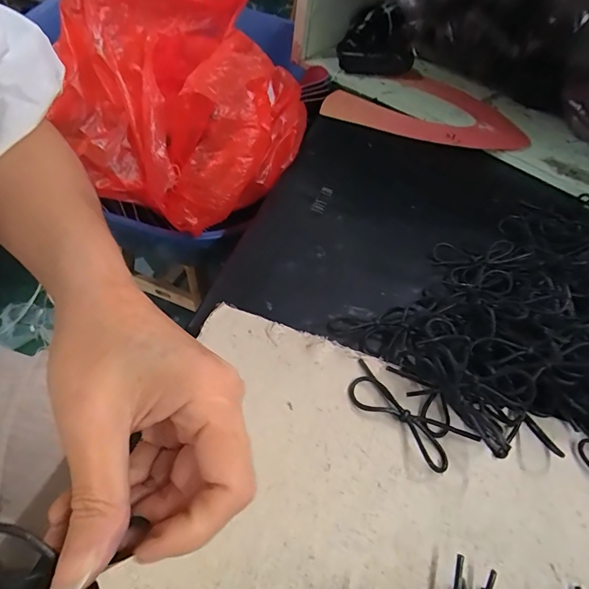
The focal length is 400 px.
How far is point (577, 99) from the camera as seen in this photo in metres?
0.550

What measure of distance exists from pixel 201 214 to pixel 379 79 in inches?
15.02

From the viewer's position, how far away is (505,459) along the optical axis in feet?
0.819

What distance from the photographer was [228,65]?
0.385 metres

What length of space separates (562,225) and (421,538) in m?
0.360

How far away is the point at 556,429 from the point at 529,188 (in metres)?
0.353

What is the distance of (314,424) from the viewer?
0.806 ft

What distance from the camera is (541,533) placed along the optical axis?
0.746 ft

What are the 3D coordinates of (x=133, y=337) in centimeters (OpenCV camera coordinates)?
(-6.2, 1.7, 15.5)

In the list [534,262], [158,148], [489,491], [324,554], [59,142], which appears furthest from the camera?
[158,148]

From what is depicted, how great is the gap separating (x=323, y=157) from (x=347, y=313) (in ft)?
0.772

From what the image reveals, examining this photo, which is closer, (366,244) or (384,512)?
(384,512)

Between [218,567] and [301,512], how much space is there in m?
0.048

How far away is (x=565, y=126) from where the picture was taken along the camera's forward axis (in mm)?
602

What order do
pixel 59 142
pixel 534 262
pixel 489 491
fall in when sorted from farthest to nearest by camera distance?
pixel 534 262, pixel 59 142, pixel 489 491

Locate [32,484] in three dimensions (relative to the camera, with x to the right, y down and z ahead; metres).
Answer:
(-0.196, 0.142, 0.300)

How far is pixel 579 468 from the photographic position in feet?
0.838

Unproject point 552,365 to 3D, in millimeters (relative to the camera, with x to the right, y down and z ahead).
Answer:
(170, 46, 264)

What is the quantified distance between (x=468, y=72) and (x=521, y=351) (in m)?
0.569

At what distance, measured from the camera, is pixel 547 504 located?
0.239m

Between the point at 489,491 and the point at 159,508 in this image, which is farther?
the point at 489,491

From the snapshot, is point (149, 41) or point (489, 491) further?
point (149, 41)

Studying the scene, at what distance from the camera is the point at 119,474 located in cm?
14.6
